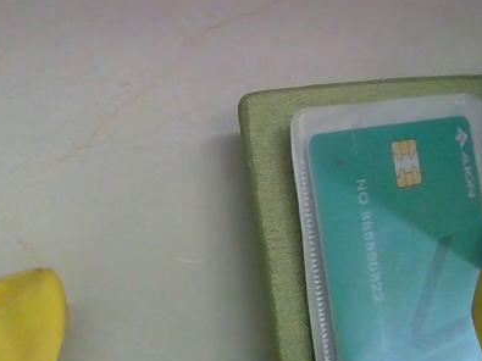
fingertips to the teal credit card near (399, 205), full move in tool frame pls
3 centimeters right; 0 centimeters up; 2 centimeters forward
